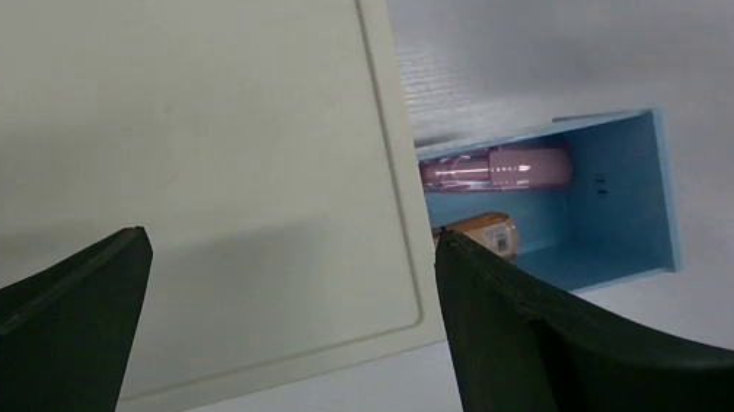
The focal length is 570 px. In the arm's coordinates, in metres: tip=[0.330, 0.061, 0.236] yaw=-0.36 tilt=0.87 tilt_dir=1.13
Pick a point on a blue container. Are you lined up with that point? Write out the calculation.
Blue container: at (603, 230)
Spot straight below the gripper: (276, 220)
Offset right in the picture ~ 0.169 m
Offset up in the picture ~ -0.013 m
Picture right, in the arm's axes = (cos(yaw), sin(yaw)) = (cos(-0.36), sin(-0.36)) = (0.936, -0.352)
Picture up, in the arm's axes = (-sin(yaw), cos(yaw)) = (0.352, 0.936)
Move = offset right * picture right + offset up * picture up = 0.169 * (0.936, -0.352) + (-0.013) * (0.352, 0.936) = (0.154, -0.072) m
Goal = tip + move = (0.330, 0.061) + (0.154, -0.072) = (0.484, -0.011) m
Length of the move = sqrt(0.154**2 + (-0.072)**2) = 0.170 m
Lined up (within 0.02 m)? 0.170 >= 0.02, so no
